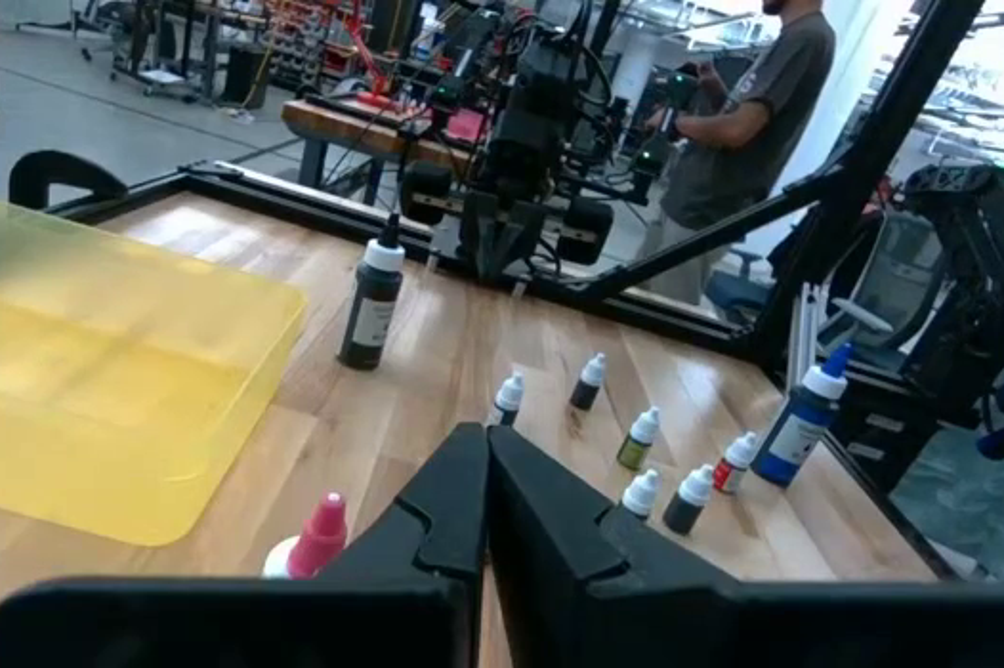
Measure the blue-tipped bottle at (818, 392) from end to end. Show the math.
Real size: about 12.1 cm
Endpoints: (766, 480), (848, 344)
Size in pixels = sqrt((848 - 766)^2 + (480 - 344)^2) = 159 px
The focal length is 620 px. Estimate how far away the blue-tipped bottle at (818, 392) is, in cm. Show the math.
Depth = focal length * real size / size in pixels = 620 * 12.1 / 159 = 47.2 cm
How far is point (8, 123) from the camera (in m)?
2.956
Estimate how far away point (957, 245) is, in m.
0.845
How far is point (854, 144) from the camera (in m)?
0.687
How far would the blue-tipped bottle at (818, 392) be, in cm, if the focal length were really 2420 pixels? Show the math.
Depth = focal length * real size / size in pixels = 2420 * 12.1 / 159 = 184.2 cm
